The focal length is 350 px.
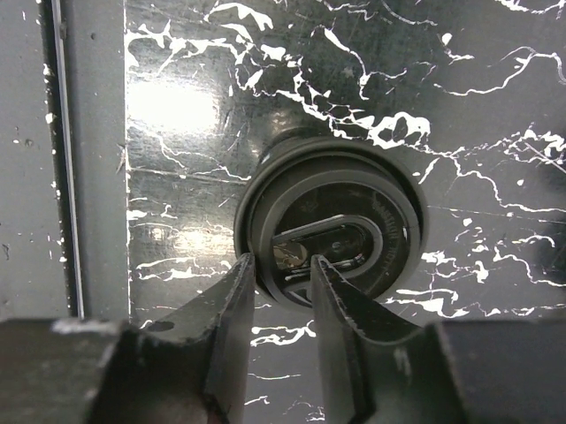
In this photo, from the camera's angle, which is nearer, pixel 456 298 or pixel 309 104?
pixel 309 104

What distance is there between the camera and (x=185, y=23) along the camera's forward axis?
202mm

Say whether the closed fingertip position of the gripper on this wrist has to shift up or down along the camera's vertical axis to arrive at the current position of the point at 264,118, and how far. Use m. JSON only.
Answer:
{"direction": "up", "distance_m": 0.083}

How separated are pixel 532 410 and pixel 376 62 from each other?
8.96 inches

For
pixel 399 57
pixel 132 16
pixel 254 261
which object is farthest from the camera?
pixel 399 57

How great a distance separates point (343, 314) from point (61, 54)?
0.225 meters

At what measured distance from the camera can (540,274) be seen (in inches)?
11.95

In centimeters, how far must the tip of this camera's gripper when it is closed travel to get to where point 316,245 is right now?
1.6

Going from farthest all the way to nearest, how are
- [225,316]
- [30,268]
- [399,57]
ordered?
[30,268] → [399,57] → [225,316]

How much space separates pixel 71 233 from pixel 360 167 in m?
0.214

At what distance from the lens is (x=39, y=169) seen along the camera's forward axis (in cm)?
22.3

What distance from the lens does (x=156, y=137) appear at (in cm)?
22.5

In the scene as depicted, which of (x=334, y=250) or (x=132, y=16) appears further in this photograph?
(x=132, y=16)

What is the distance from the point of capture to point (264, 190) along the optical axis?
14.7 centimetres

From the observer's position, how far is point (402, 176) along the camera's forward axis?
148 mm

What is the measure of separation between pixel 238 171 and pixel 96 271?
0.441 ft

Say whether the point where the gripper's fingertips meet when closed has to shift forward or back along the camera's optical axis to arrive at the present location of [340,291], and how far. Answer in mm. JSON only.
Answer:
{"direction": "back", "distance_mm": 50}

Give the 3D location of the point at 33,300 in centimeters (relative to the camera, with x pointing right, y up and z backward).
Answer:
(-19.1, -6.4, -25.8)

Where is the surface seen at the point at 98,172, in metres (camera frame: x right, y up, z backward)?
(-0.127, 0.029, -0.232)

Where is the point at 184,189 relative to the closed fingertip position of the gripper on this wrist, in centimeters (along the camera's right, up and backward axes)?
(-6.9, 3.8, -9.1)

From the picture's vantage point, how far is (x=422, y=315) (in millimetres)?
307

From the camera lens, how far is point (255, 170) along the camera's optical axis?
0.240m

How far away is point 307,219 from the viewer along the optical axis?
143mm

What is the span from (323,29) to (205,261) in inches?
7.06

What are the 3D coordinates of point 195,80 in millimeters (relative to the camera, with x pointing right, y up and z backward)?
(-57, 84, -215)

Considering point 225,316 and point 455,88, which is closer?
point 225,316

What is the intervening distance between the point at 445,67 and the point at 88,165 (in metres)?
0.246
